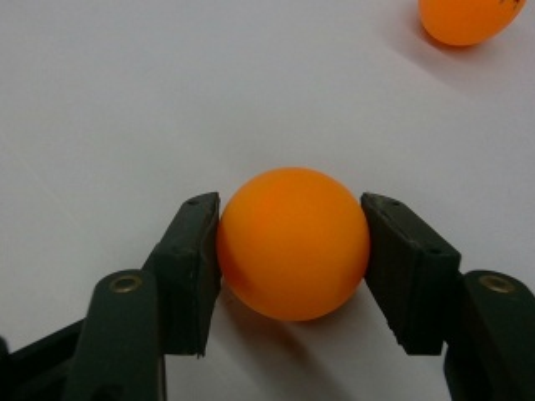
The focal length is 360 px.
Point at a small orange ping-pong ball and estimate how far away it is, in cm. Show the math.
Location: (293, 229)
Endpoints: (292, 167), (292, 319)
Size in the image = 319 − 167 = 152 px
Physical size ≈ 3.4 cm
Depth = focal length × physical size ÷ size in the image = 360 × 3.4 ÷ 152 = 8.1 cm
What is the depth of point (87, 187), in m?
0.124
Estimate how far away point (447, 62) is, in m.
0.157
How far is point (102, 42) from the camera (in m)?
0.153
